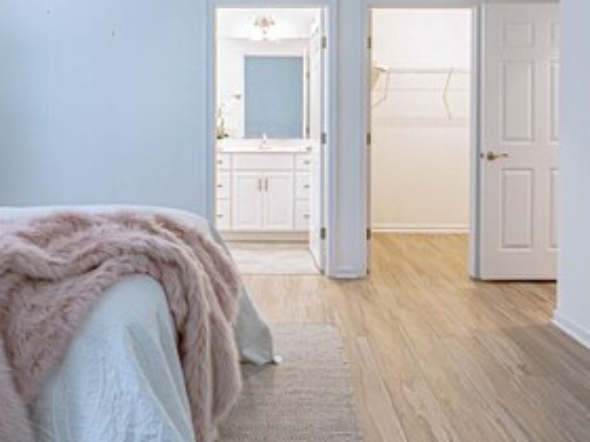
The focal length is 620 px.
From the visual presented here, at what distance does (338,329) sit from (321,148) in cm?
160

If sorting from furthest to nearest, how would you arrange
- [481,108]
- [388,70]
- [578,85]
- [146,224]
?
1. [388,70]
2. [481,108]
3. [578,85]
4. [146,224]

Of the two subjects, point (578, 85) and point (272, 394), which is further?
point (578, 85)

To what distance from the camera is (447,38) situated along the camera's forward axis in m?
6.40

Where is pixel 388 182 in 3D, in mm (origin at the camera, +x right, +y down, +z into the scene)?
(993, -445, 6628)

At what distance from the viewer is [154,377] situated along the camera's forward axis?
140 cm

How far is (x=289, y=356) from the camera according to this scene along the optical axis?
3.03 metres

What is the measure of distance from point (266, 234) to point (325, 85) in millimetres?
1978

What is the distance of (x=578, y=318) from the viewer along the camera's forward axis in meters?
3.37

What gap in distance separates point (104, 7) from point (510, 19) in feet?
9.64

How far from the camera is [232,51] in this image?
19.9 feet

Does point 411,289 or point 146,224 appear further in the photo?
point 411,289

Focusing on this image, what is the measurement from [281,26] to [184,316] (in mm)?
4789

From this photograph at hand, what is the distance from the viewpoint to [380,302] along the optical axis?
4057 millimetres

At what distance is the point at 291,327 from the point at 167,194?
1.60 m

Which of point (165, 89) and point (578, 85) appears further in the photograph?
point (165, 89)

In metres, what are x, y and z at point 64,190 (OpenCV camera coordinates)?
(-1.70, -0.24, 4.50)

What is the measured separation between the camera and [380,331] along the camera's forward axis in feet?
11.4

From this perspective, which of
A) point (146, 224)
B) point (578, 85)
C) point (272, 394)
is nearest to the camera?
point (146, 224)

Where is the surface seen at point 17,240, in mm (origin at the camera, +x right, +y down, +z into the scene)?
(-676, 43, 1503)

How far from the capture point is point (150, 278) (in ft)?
5.51

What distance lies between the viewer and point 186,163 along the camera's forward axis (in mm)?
4492

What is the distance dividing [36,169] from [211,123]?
1.34 metres
